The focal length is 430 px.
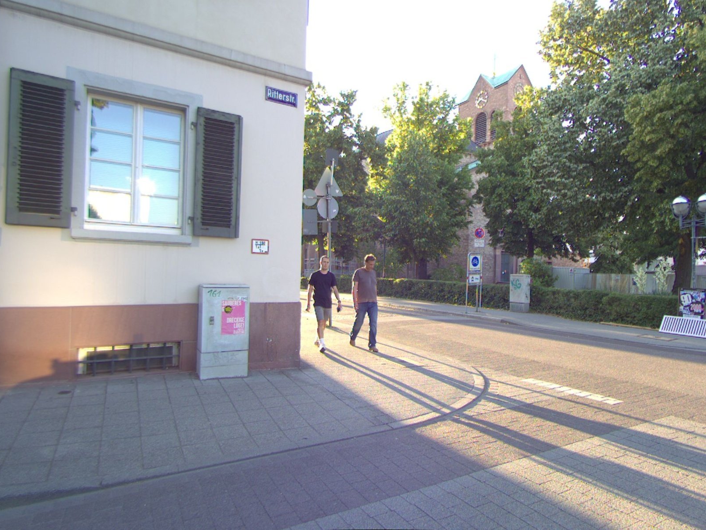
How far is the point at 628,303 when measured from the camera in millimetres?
13377

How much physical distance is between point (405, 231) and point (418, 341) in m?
15.6

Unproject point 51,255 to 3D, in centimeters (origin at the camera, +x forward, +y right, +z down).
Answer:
(520, -342, -11)

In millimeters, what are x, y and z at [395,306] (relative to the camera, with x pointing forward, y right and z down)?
(17899, 1780, 1656)

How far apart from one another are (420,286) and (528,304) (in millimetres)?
7036

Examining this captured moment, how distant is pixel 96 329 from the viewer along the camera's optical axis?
5.39m

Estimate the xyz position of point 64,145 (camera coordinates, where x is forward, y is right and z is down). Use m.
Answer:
(5.16, -3.24, -1.30)

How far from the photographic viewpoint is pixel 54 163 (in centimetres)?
514

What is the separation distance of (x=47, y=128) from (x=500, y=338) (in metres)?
8.72

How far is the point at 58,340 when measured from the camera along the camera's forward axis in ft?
17.2

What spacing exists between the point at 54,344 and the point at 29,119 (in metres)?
2.41

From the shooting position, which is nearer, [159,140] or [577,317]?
[159,140]

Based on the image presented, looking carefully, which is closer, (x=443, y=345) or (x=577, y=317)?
(x=443, y=345)

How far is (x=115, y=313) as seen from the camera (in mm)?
5468

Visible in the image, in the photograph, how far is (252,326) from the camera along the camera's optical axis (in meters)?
6.21

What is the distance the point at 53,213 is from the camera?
16.9ft

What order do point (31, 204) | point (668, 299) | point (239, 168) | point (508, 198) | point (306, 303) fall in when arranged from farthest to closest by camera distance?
point (508, 198), point (668, 299), point (306, 303), point (239, 168), point (31, 204)

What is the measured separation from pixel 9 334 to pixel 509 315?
13.3 m

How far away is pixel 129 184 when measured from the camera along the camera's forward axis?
570 centimetres

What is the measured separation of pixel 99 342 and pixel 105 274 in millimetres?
789

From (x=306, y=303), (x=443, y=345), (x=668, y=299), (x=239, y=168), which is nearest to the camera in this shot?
(x=239, y=168)

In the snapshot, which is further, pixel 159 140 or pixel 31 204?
pixel 159 140

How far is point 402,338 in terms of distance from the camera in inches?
388
